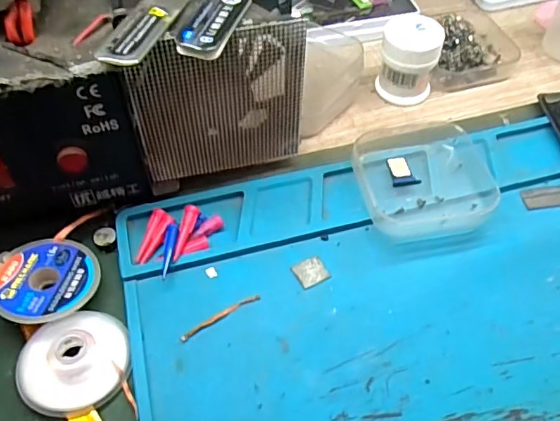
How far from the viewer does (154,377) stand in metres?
0.208

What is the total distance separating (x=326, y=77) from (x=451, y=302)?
15.8cm

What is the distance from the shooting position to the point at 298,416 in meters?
0.199

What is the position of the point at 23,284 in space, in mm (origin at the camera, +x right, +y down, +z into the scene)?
(-113, 32, 222)

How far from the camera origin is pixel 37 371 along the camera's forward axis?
0.670 feet

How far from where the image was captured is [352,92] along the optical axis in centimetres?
31.5

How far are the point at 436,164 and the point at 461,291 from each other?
74 mm

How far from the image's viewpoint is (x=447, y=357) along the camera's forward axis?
0.213m

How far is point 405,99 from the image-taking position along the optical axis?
1.038 ft

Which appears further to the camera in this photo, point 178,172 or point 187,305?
point 178,172

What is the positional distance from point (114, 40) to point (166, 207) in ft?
0.287

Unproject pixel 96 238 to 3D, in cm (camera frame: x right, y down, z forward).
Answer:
(-8.9, 1.4, 24.5)

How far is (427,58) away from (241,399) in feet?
0.700

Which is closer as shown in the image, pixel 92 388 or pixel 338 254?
pixel 92 388

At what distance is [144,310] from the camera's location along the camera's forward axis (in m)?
0.226

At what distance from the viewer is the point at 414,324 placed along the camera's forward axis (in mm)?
222

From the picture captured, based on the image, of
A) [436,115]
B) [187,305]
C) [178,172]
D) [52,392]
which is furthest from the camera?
[436,115]

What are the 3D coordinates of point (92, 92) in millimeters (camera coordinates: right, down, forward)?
(-74, -47, 201)

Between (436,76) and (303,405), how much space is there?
225 mm

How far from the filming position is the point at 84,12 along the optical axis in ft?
0.718

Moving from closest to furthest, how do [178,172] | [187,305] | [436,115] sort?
[187,305]
[178,172]
[436,115]

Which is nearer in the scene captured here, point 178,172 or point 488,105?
point 178,172

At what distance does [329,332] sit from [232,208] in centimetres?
7.9
